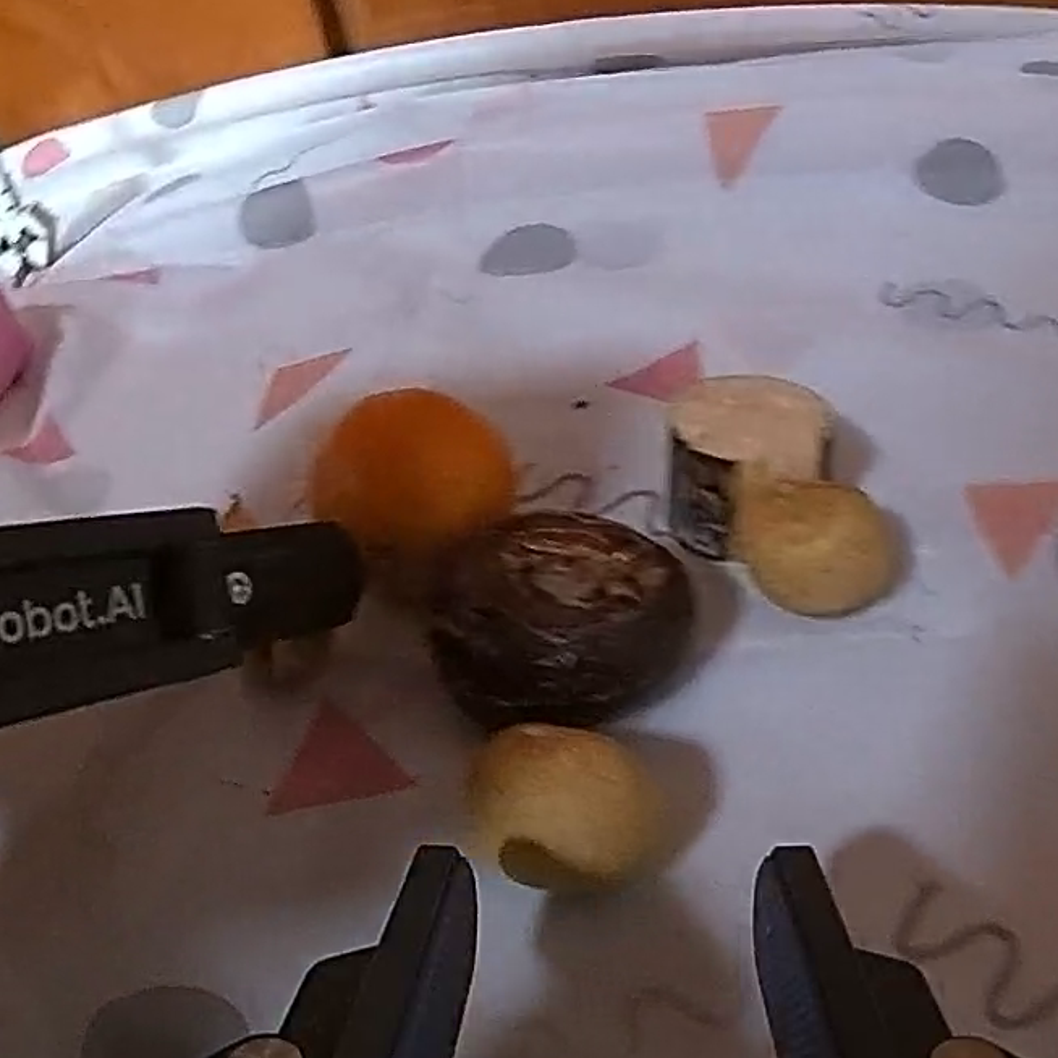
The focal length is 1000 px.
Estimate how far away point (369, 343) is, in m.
0.27
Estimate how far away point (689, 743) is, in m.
0.16
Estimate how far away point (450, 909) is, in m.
0.10
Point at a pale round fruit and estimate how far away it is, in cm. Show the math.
Location: (571, 798)
Opposite edges: (471, 810), (662, 810)
Apparent size = 662 - 471 = 191 px
Physical size ~ 2.8 cm
Depth = focal length * physical size / apparent size = 1000 * 2.8 / 191 = 14.7 cm
